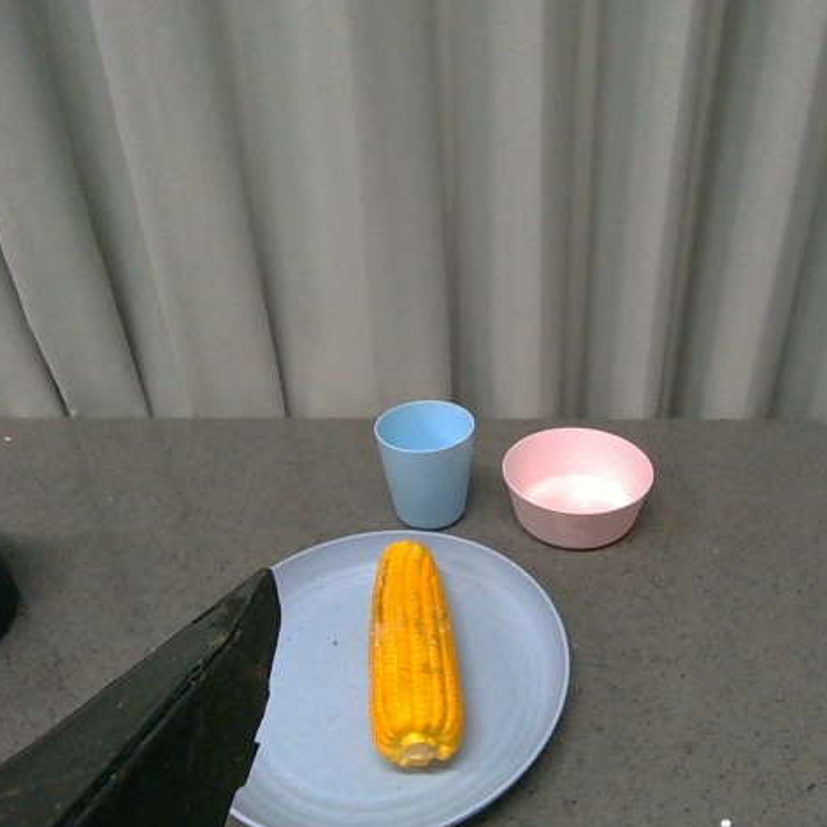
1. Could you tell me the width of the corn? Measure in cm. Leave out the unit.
4.9
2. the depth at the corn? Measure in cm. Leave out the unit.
38.8
